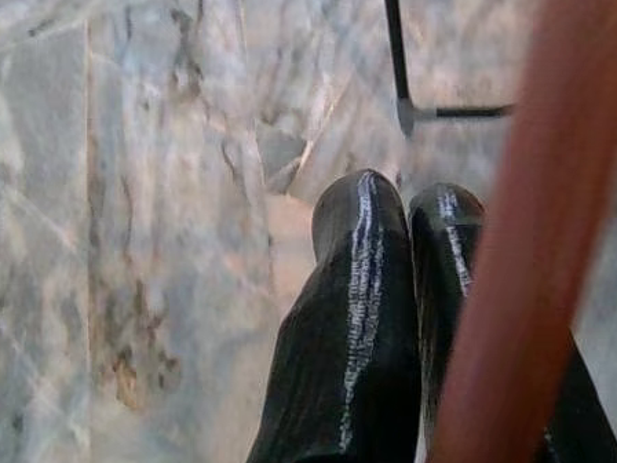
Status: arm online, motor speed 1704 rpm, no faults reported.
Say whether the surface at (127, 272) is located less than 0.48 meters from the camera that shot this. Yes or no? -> No
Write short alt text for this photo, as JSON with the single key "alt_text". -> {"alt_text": "Two shiny black gripper fingers above a marbled surface, with a blurry reddish-brown bar in front."}
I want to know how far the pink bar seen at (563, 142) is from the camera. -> About 0.074 meters
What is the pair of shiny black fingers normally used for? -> They are used for gripping and holding objects.
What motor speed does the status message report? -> 1704 rpm
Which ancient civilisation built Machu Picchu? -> The Inca
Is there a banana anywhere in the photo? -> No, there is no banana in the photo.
